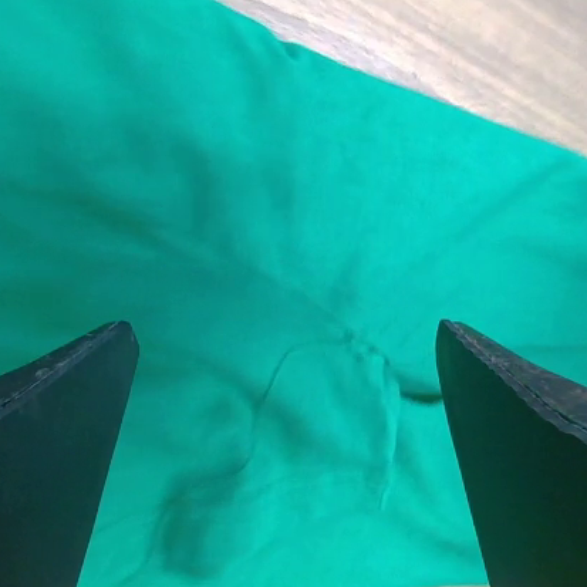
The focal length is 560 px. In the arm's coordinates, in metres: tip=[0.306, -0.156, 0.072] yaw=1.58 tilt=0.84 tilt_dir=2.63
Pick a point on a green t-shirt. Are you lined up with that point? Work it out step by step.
Green t-shirt: pixel (85, 147)
Spot straight below the gripper: (211, 291)
Gap right in the image: about -0.040 m
Gap up in the image: about 0.050 m
Image right, in the arm's axes = (cos(yaw), sin(yaw)) = (cos(1.58), sin(1.58)) = (-0.009, 1.000)
Image up, in the arm's axes = (-sin(yaw), cos(yaw)) = (-1.000, -0.009)
Move = gap right * image right + gap up * image up = -0.040 * (-0.009, 1.000) + 0.050 * (-1.000, -0.009) = (-0.050, -0.040) m
Goal = tip + move = (0.306, -0.156) + (-0.050, -0.040) = (0.256, -0.196) m
Distance to move = sqrt((-0.050)^2 + (-0.040)^2) = 0.064 m
Lined up (within 0.02 m)? 0.064 >= 0.02, so no
